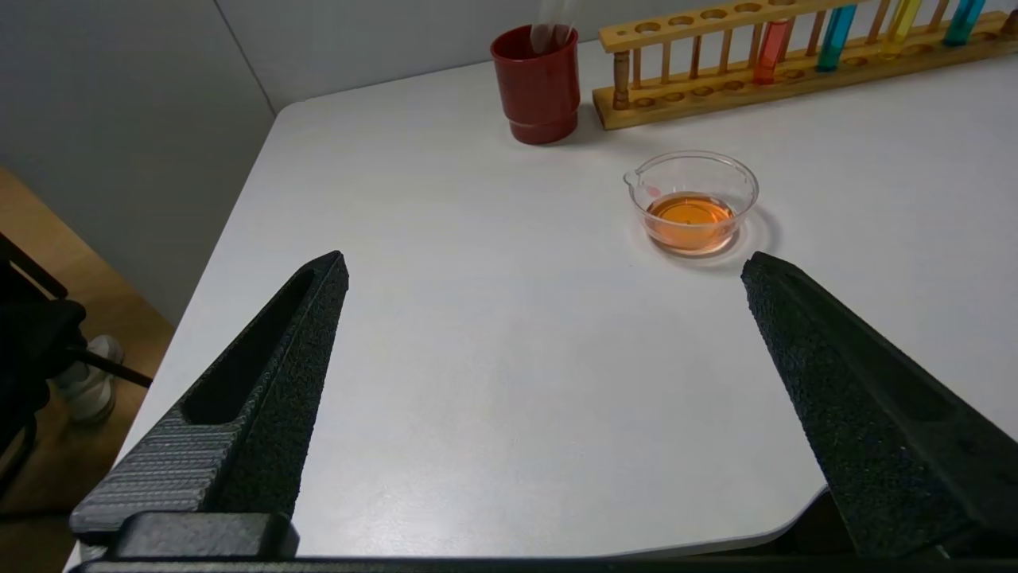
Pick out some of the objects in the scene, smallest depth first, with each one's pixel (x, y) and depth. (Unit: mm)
clear glass dish: [690, 203]; 406 mm
test tube: [774, 37]; 467 mm
test tube: [835, 37]; 470 mm
red cup: [540, 96]; 476 mm
wooden test tube rack: [632, 100]; 510 mm
white shoe: [88, 391]; 1392 mm

